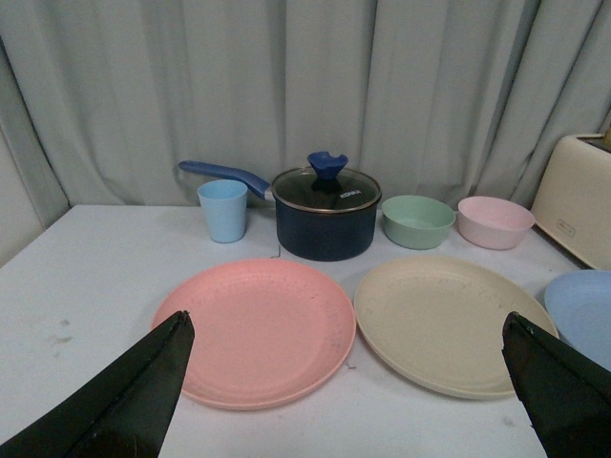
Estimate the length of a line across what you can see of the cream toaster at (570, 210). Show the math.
True size ≈ 18.8 cm
Opposite edges: (570, 135), (570, 252)
Apparent size = 252 - 135 = 117 px
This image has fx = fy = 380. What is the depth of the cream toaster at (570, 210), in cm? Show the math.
Depth = focal length * true size / apparent size = 380 * 18.8 / 117 = 61.1 cm
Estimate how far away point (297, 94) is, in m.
0.576
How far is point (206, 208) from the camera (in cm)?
57.6
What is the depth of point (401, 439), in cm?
33.7
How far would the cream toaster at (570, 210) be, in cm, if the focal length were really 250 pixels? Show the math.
Depth = focal length * true size / apparent size = 250 * 18.8 / 117 = 40.2 cm
